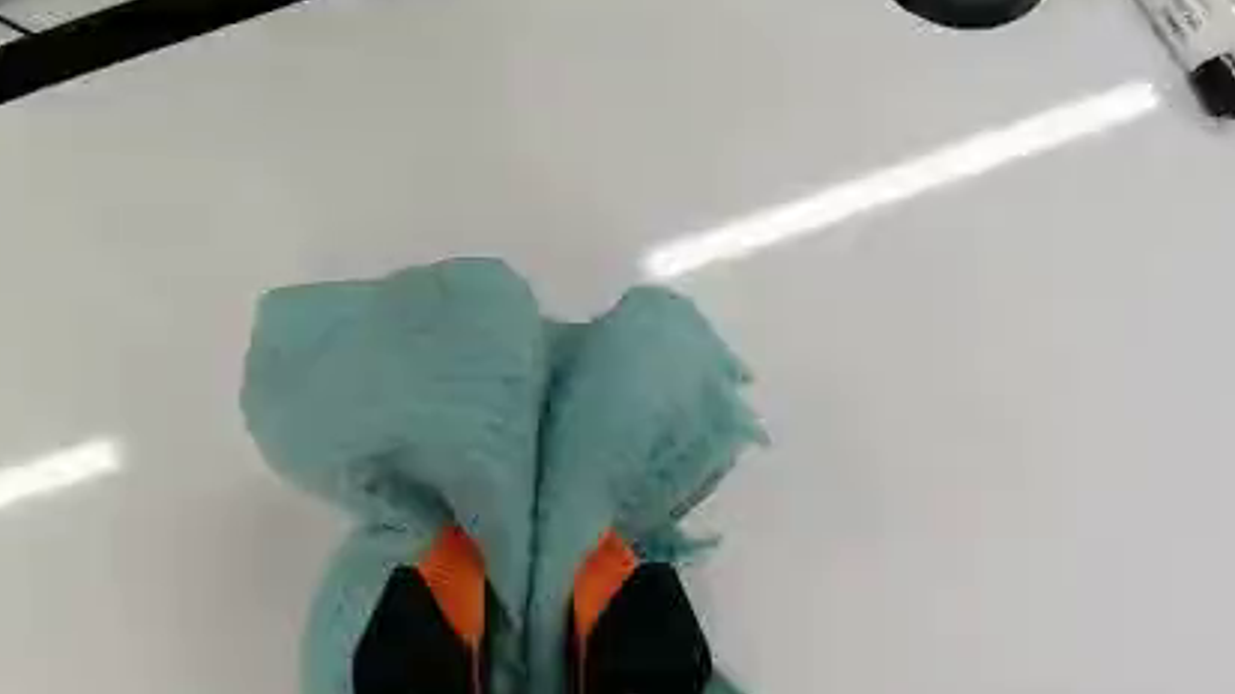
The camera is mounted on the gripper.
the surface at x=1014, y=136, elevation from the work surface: 0.0 in
